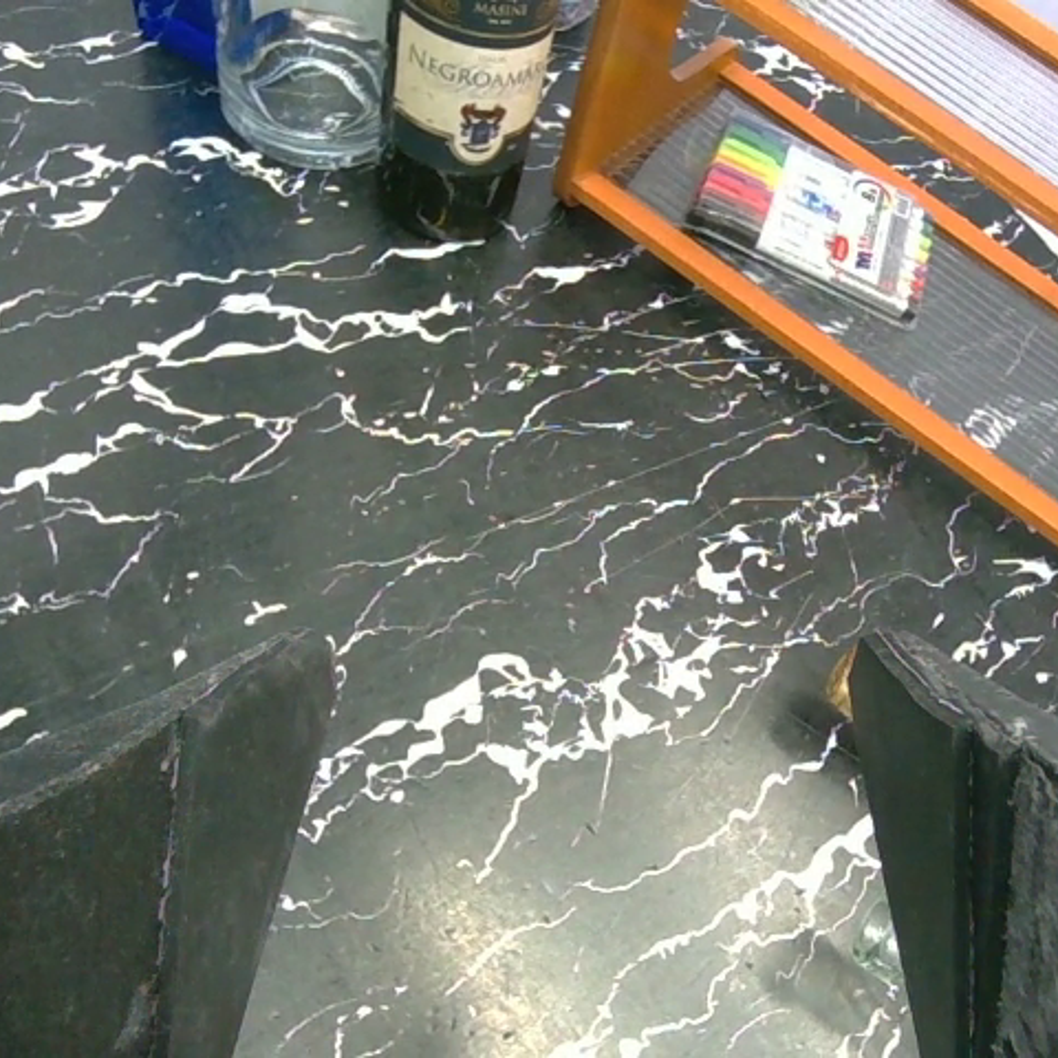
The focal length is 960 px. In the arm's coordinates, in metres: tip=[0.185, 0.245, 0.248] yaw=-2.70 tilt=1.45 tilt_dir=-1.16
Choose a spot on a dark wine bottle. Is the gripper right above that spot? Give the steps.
Dark wine bottle: at (457, 42)
Spot straight below the gripper: (446, 935)
Offset right in the image: about -0.042 m
Offset up in the image: about 0.331 m
Image right, in the arm's axes = (cos(yaw), sin(yaw)) = (cos(-2.70), sin(-2.70)) = (-0.904, -0.427)
Image up, in the arm's axes = (-sin(yaw), cos(yaw)) = (0.427, -0.904)
Move = offset right * image right + offset up * image up = -0.042 * (-0.904, -0.427) + 0.331 * (0.427, -0.904) = (0.179, -0.281) m
New position = tip + move = (0.185, 0.245) + (0.179, -0.281) = (0.364, -0.036) m
Length of the move = sqrt(0.179^2 + (-0.281)^2) = 0.333 m
Lined up (within 0.02 m)? 0.333 >= 0.02, so no
